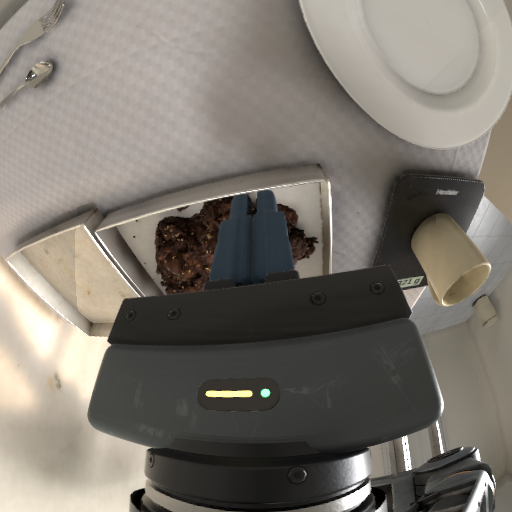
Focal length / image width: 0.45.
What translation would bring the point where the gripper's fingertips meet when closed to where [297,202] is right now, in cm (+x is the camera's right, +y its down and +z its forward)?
(4.5, -2.9, 9.7)

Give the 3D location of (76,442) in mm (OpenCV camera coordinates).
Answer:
(-569, 591, 394)

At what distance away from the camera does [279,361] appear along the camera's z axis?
0.05 m

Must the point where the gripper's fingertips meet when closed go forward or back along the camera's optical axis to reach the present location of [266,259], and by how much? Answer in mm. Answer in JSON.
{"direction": "back", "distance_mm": 59}

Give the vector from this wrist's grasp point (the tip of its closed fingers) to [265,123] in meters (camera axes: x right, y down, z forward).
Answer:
(0.008, -0.092, 0.038)

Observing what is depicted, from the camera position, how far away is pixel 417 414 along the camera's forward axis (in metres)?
0.03

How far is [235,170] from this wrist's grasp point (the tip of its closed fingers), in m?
0.09

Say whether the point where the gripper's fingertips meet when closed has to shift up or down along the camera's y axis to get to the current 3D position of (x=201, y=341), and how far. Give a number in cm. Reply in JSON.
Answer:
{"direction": "down", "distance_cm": 5.3}

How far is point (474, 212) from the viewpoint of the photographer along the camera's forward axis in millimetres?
226

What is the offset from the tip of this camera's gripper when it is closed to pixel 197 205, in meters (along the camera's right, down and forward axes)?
(-0.066, -0.026, 0.098)

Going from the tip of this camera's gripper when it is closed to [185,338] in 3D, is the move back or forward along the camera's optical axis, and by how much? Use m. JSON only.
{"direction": "back", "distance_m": 0.091}

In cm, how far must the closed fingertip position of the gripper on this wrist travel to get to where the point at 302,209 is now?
11.8

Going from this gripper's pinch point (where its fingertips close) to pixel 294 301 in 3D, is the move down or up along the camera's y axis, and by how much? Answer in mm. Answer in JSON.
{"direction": "down", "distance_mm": 43}

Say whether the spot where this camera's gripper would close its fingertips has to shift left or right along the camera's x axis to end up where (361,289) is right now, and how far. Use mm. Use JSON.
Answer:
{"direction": "right", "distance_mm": 29}

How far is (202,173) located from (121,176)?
0.10 metres

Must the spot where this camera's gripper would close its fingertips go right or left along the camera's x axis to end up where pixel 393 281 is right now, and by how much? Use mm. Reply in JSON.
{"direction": "right", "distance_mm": 40}

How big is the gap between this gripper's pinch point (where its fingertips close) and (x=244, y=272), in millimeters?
71

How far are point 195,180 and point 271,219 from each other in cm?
15.1

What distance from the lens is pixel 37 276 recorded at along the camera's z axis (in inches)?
12.92

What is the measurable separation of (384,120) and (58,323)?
851 millimetres
